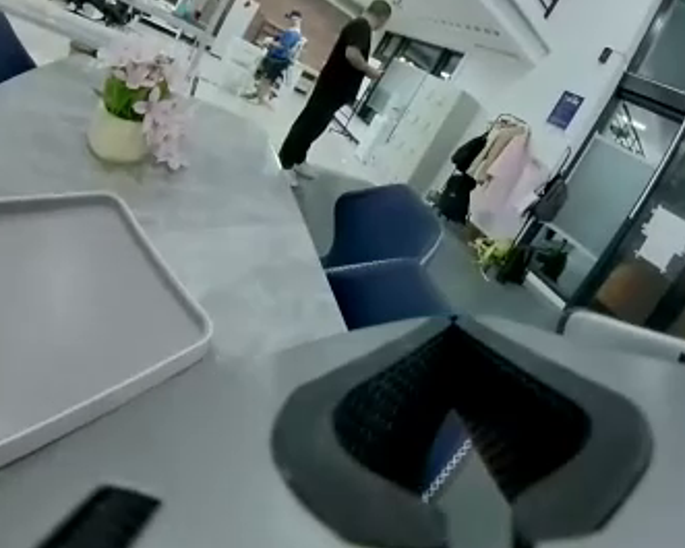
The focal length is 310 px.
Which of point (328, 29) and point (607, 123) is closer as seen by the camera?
point (607, 123)

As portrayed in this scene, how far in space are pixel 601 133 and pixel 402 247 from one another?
11.682 ft

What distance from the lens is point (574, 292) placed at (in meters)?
2.873

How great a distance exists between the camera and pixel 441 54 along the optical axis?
14.547 feet

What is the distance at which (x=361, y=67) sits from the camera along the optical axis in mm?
2051

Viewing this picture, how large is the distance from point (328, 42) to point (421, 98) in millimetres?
2540

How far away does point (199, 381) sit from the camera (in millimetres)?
356

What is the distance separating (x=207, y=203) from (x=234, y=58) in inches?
204.10

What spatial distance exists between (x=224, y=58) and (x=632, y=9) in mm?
5993

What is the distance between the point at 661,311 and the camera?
2.095 metres

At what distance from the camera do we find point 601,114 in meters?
2.438

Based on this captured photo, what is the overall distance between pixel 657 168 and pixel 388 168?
3.700 metres

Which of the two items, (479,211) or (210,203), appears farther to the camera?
(479,211)

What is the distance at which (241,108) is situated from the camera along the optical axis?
424.2cm

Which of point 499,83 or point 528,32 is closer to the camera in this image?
point 528,32

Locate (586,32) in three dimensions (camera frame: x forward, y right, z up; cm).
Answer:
(221.2, 287.5, 287.4)

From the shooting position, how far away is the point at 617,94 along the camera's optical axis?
7.412ft

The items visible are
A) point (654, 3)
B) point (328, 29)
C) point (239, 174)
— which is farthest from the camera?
point (328, 29)

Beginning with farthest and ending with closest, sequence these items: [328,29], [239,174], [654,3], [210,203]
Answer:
1. [328,29]
2. [654,3]
3. [239,174]
4. [210,203]

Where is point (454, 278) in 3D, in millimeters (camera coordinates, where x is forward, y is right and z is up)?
(2791, 996, -71)

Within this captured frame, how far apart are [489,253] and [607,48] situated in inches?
114.39

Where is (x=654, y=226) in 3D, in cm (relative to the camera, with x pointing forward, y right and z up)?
(209.3, 302.2, 23.7)

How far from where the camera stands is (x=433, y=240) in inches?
32.17
